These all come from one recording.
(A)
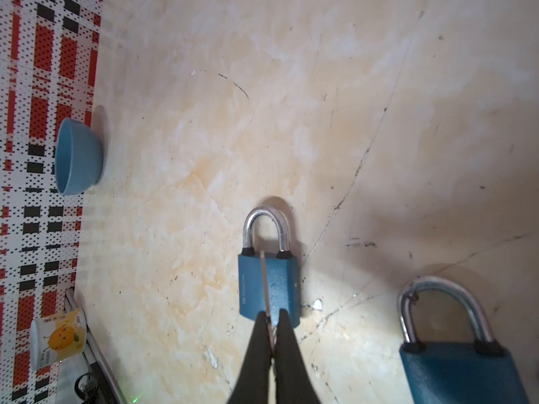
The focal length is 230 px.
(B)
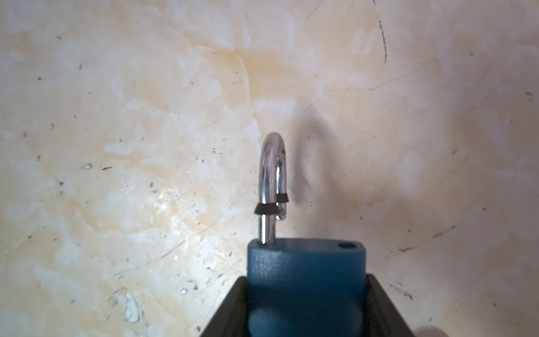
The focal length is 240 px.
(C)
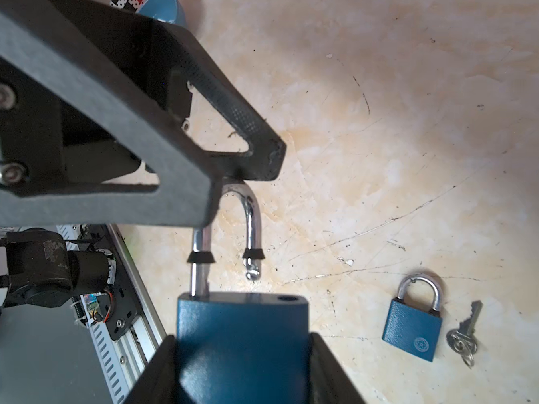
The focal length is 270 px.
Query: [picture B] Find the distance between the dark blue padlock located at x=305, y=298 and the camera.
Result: 0.084 meters from the camera.
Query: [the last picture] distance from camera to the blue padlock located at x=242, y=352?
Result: 0.083 meters or so.
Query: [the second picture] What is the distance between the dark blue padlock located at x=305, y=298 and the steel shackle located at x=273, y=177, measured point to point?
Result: Best guess: 0.043 meters.
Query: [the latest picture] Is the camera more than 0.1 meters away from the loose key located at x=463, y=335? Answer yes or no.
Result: yes
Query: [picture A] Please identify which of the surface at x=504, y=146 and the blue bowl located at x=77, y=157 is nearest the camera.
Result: The surface at x=504, y=146 is nearer.
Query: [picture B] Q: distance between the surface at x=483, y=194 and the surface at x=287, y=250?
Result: About 0.128 meters, straight-line.
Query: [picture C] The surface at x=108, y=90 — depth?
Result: Roughly 0.059 meters from the viewpoint.
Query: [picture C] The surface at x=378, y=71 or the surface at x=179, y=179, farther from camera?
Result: It would be the surface at x=378, y=71.
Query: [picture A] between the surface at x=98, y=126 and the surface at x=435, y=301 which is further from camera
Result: The surface at x=98, y=126 is farther.
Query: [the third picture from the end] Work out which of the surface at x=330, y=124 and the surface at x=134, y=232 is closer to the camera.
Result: The surface at x=330, y=124 is the nearer one.
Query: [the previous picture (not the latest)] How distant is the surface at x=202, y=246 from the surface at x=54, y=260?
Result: Just about 0.089 meters.
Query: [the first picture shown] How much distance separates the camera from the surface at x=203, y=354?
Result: The camera is 0.205 meters from the surface at x=203, y=354.
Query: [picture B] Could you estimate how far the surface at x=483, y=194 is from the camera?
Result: Roughly 0.127 meters.
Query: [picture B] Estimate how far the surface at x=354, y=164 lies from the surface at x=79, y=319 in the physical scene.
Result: My estimate is 0.185 meters.
